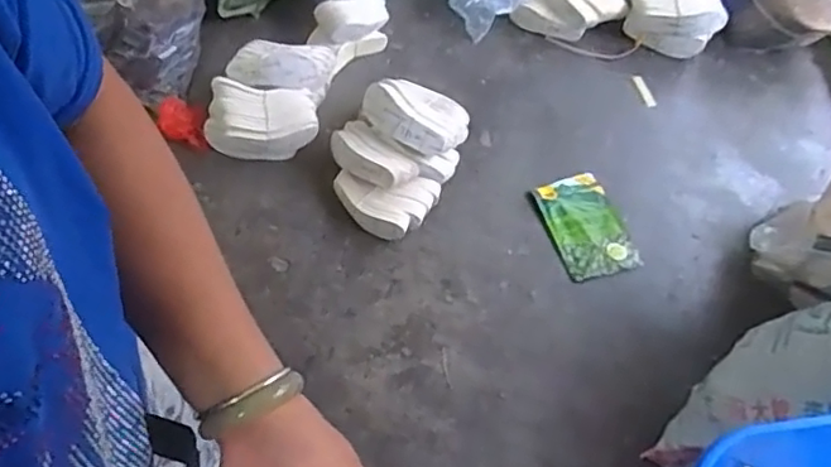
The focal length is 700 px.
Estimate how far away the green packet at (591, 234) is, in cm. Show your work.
Edges: (561, 178), (611, 275)
Physical size ≈ 25.1 cm
Apparent size = sqrt((611 - 561)^2 + (275 - 178)^2) = 109 px
Distance = focal length * physical size / apparent size = 700 * 25.1 / 109 = 161.2 cm
